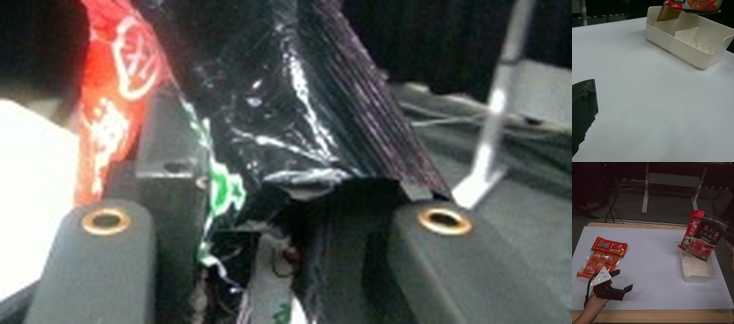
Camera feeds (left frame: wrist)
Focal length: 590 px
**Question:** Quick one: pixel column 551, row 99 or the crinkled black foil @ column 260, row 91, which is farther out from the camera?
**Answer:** pixel column 551, row 99

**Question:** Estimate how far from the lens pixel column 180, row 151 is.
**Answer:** 8.2 cm or so.

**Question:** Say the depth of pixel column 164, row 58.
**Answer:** Its depth is about 9.7 cm.

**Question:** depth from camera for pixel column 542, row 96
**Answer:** Pixel column 542, row 96 sits about 164.9 cm away.

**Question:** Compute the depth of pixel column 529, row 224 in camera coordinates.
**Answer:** 171.5 cm or so.

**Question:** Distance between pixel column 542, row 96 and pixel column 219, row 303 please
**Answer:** ~170.9 cm

